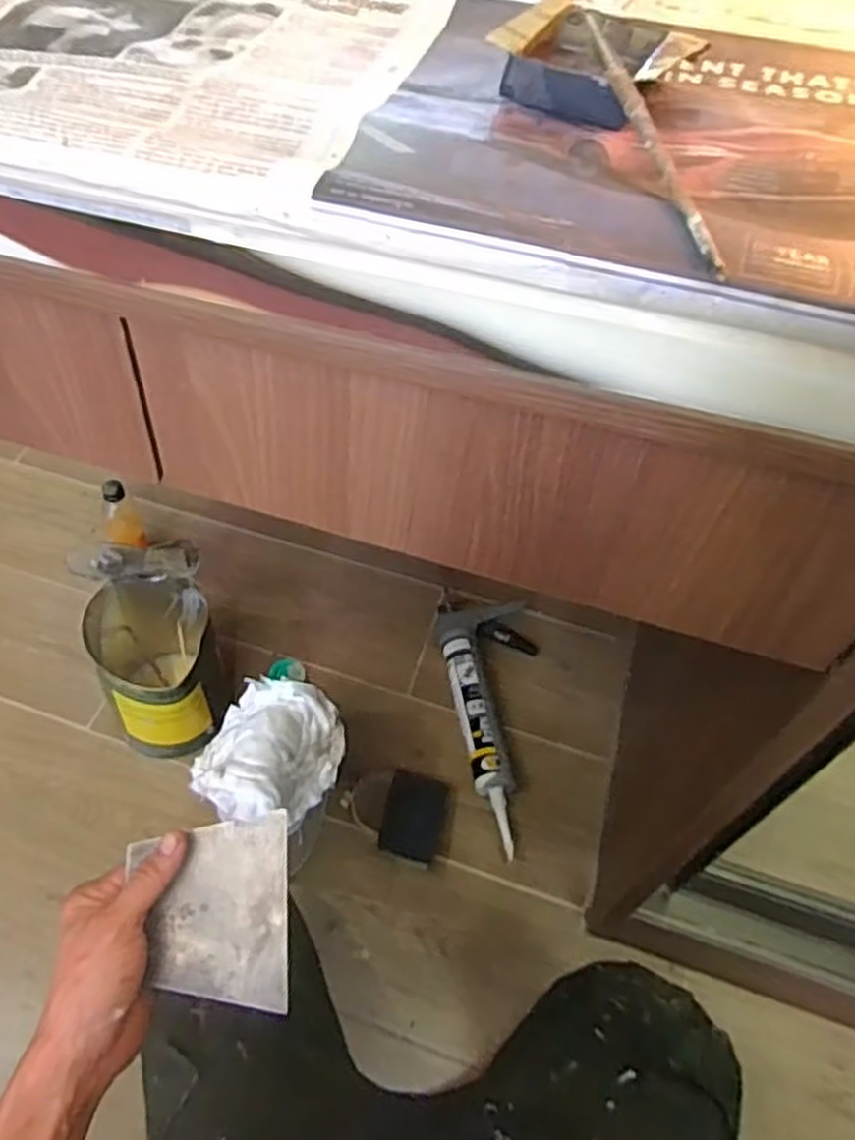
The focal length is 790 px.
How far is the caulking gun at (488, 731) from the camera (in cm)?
108.1
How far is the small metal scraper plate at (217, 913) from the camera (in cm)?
45.9
